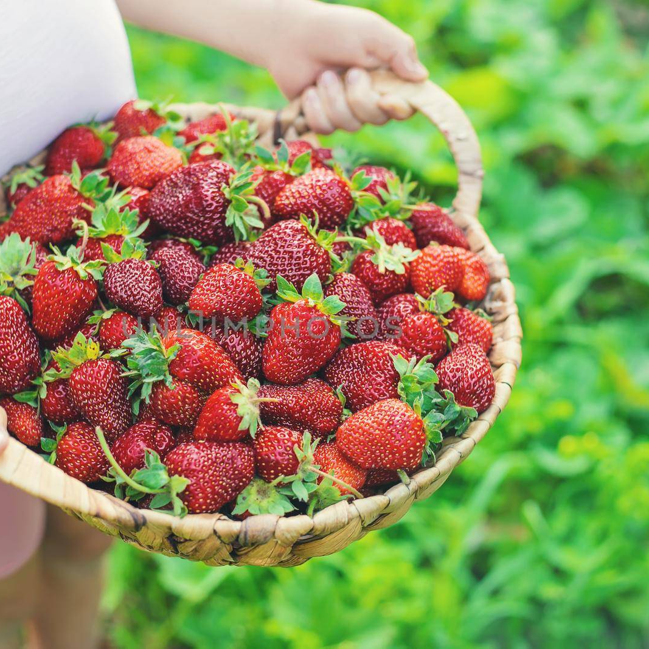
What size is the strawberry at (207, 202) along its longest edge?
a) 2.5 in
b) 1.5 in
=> a)
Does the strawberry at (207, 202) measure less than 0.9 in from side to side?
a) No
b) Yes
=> a)
